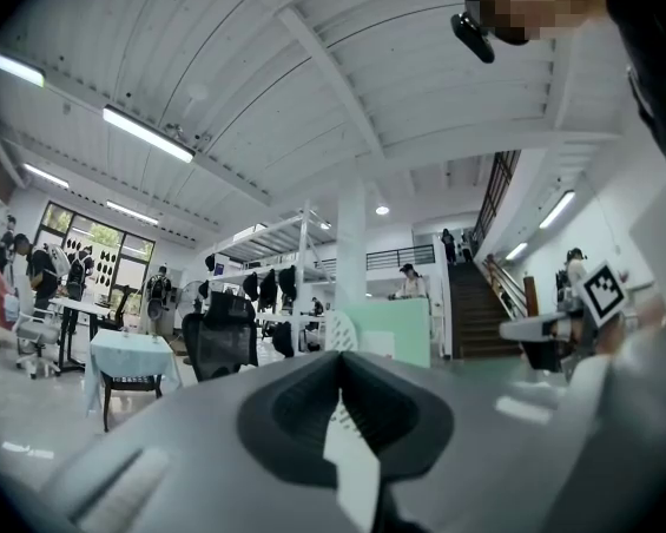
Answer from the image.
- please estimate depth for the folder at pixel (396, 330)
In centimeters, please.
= 33.2
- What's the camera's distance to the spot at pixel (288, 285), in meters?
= 1.259
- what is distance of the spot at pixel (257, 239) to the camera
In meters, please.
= 2.011
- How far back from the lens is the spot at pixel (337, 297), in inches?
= 62.6
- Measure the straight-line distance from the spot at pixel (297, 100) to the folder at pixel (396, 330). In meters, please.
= 2.034
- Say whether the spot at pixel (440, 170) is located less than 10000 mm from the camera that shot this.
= Yes.
